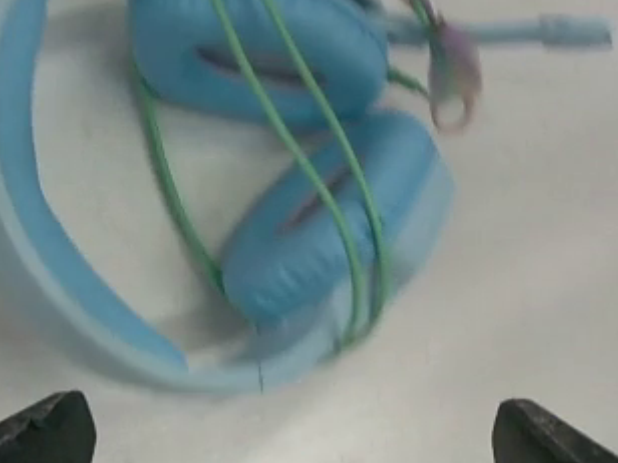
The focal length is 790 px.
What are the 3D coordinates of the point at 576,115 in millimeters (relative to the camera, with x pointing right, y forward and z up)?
(157, 470, 67)

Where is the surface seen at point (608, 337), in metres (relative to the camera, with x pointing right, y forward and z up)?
(0.176, 0.455, -0.062)

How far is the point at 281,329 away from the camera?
30.9 centimetres

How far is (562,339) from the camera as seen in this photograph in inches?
17.39

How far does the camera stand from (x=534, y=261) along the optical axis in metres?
0.442

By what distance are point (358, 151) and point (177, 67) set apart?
82mm

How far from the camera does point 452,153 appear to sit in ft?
1.415

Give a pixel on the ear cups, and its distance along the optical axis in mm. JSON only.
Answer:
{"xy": [291, 249], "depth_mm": 305}

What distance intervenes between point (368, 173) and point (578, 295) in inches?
7.88

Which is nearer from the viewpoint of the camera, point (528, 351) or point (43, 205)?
point (43, 205)

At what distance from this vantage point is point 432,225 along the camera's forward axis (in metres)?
0.331

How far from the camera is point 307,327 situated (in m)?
0.303

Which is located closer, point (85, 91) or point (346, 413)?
point (85, 91)

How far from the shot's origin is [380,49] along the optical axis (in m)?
0.337

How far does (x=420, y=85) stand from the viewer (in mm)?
427

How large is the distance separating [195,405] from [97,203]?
101mm

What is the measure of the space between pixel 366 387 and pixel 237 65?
16.7 cm

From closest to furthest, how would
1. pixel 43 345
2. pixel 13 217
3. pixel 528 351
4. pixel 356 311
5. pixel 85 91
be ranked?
pixel 13 217 → pixel 356 311 → pixel 43 345 → pixel 85 91 → pixel 528 351
